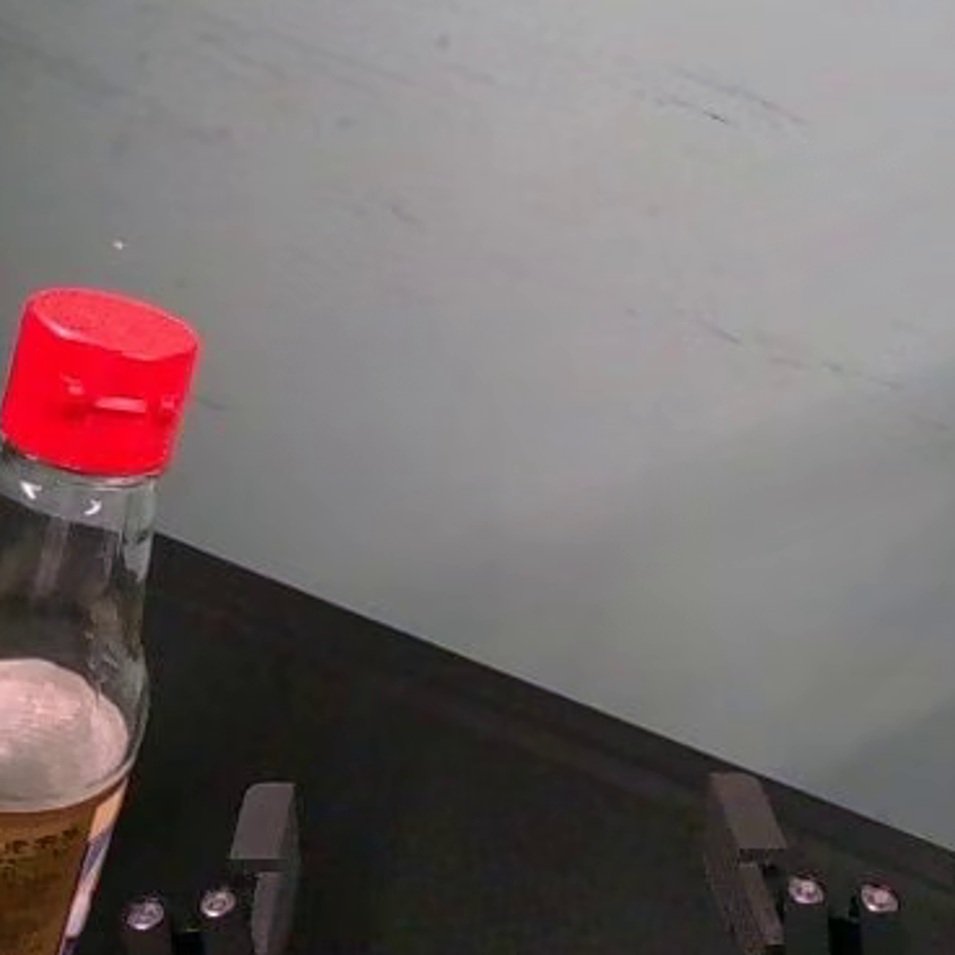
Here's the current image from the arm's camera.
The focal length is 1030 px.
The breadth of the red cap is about 0.028 m.
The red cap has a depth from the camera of 0.160 m.
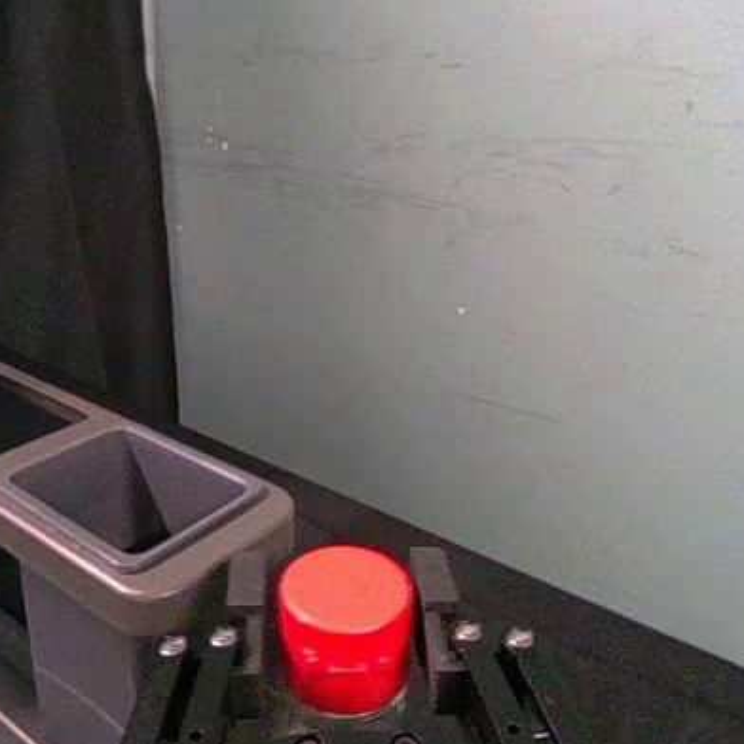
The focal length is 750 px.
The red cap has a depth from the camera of 0.143 m.
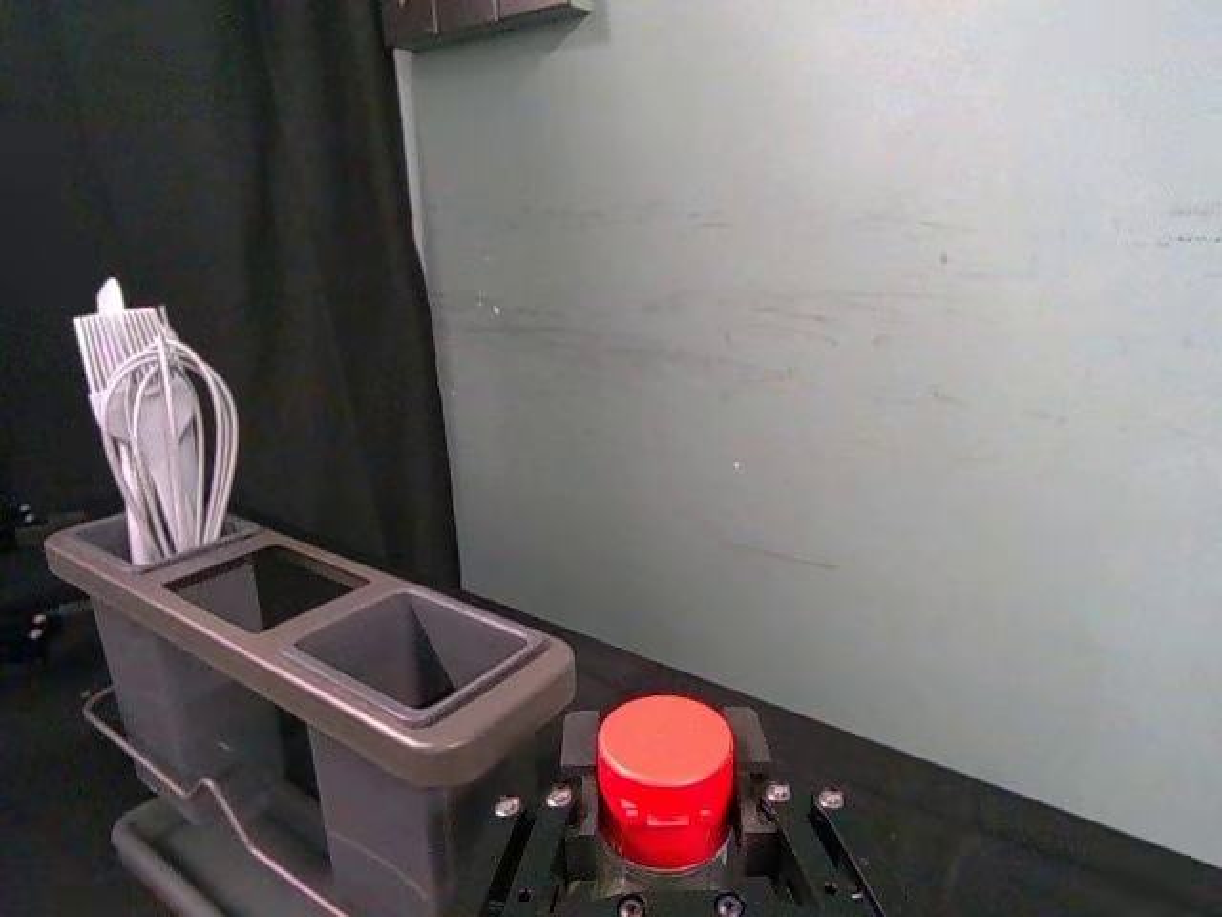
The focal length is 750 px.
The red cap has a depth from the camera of 0.142 m.
